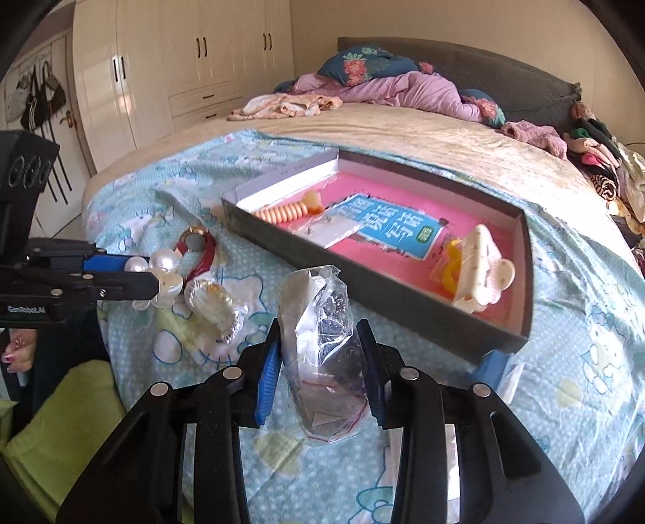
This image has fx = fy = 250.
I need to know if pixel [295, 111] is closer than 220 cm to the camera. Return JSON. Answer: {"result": true}
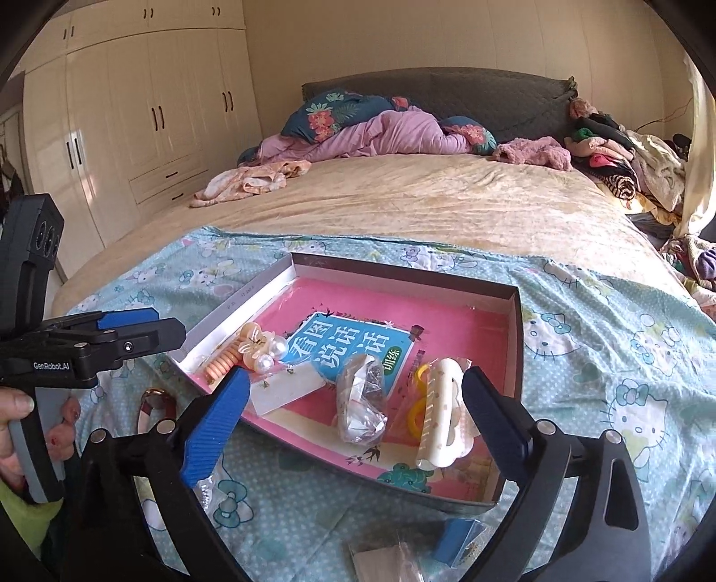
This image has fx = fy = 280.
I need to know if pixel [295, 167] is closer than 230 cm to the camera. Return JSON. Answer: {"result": true}
